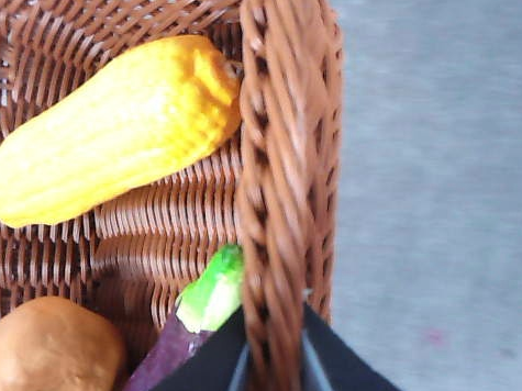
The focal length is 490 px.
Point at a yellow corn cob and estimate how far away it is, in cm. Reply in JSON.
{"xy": [157, 109], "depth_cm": 15.5}
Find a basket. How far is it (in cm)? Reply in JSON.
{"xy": [45, 20], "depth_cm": 21.9}
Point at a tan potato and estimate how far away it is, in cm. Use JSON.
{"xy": [53, 350], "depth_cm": 18.2}
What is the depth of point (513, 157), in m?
0.271
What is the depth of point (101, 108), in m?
0.167
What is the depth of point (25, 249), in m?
0.230
